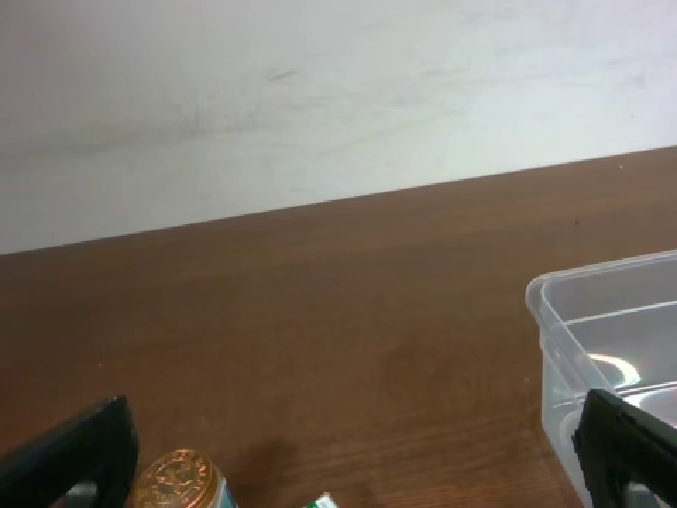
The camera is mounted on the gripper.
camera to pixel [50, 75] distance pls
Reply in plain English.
Close to 54.6cm.
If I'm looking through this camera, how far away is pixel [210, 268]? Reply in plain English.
It's 52.3cm away.
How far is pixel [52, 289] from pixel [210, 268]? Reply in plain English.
My estimate is 19.0cm.
